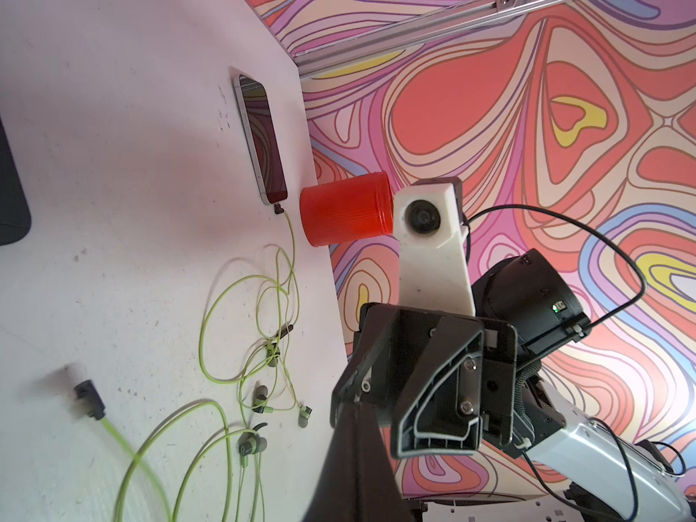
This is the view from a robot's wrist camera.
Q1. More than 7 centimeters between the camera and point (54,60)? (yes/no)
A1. Yes.

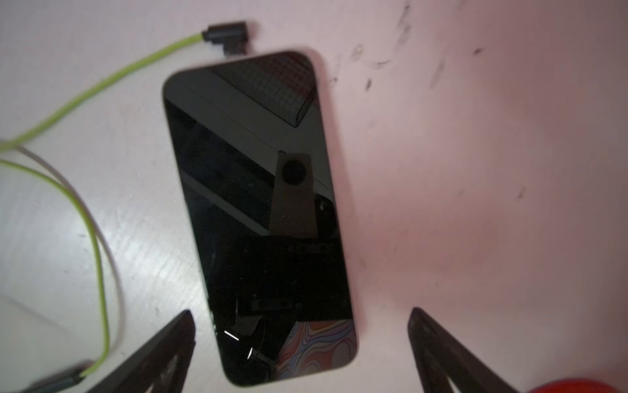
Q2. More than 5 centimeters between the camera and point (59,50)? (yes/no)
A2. Yes.

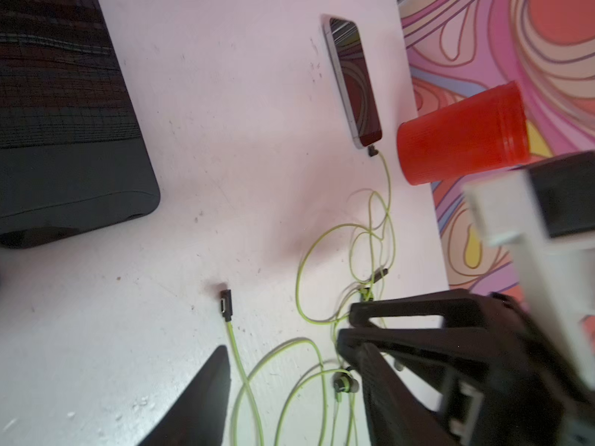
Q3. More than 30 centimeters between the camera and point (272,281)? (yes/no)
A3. No.

